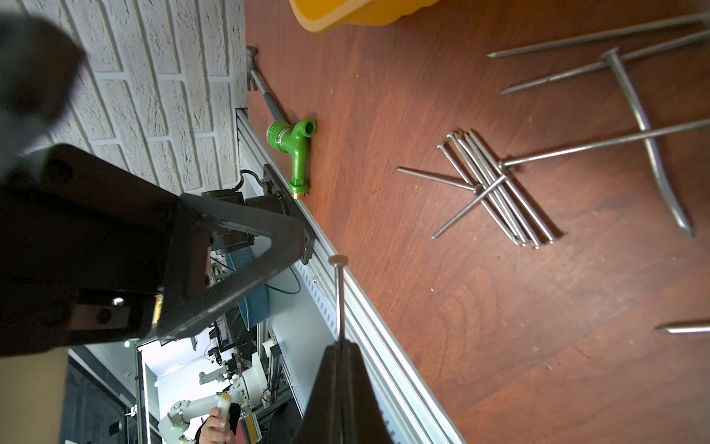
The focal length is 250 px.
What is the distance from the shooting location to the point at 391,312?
0.259 meters

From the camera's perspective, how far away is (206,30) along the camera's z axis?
18.94 inches

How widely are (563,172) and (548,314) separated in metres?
0.073

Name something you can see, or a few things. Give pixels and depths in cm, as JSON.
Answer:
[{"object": "bench", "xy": [460, 326], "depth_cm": 19.0}]

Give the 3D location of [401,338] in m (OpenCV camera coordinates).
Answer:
(0.061, 0.115, 0.255)

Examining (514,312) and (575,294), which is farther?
(514,312)

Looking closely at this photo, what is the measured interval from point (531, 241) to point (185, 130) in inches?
25.55

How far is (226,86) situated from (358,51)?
0.446 m

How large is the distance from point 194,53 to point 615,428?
2.265 feet

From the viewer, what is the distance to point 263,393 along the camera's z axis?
0.828 metres

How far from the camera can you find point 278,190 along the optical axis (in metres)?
0.436

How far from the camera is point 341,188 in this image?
0.287 m

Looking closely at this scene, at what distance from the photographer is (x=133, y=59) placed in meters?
0.452

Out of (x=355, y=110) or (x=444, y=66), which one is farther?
(x=355, y=110)

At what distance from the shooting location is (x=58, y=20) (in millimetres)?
386

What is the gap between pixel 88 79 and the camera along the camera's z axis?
437 mm

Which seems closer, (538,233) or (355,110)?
(538,233)

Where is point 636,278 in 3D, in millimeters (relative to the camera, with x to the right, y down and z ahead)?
(127, 24, 107)
